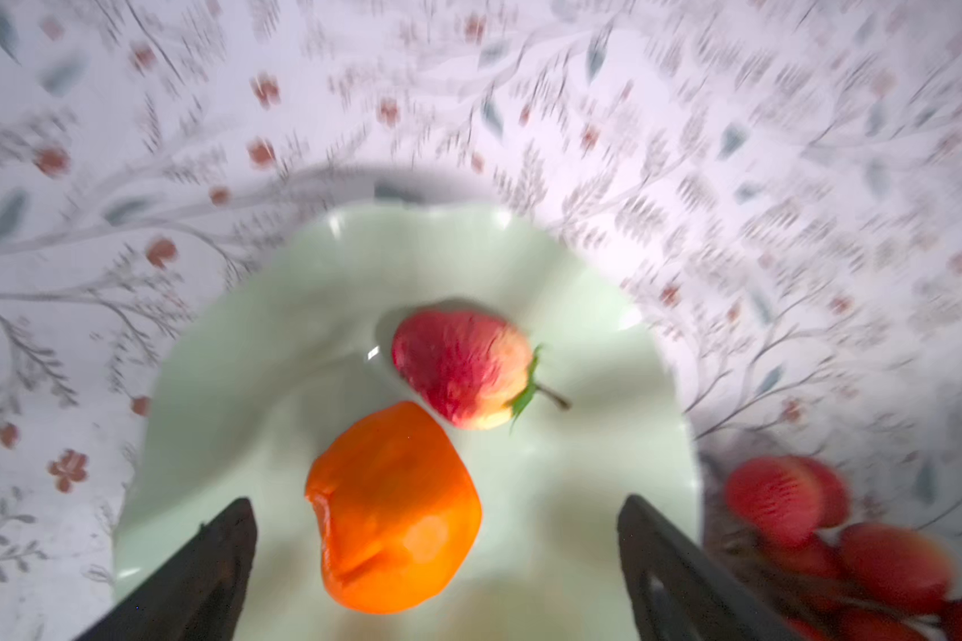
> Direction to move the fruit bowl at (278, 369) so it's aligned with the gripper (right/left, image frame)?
right
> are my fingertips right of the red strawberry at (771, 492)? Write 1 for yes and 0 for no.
0
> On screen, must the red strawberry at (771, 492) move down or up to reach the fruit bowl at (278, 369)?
up
